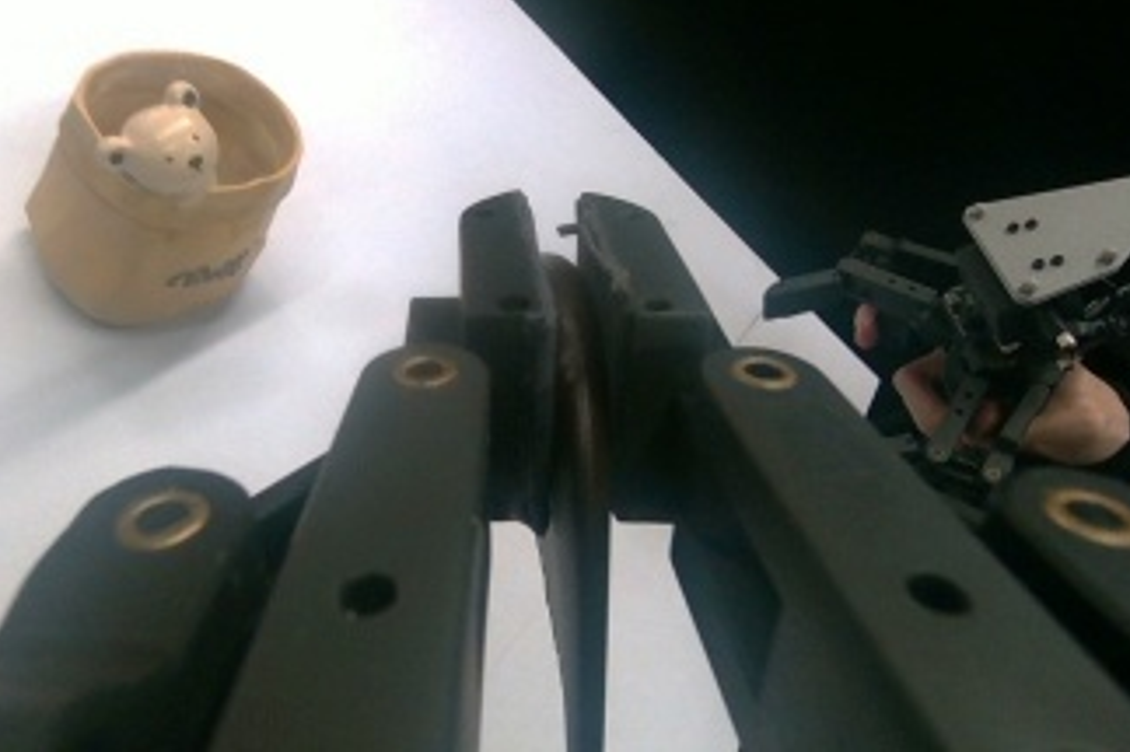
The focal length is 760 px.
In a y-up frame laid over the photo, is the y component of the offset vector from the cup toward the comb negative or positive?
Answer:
negative
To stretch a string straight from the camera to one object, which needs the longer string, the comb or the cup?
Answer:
the cup
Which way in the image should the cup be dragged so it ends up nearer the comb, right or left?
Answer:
right
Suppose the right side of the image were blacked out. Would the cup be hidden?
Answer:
no
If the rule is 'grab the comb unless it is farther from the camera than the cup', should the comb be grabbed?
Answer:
yes
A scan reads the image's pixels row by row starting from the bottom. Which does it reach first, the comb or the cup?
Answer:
the comb
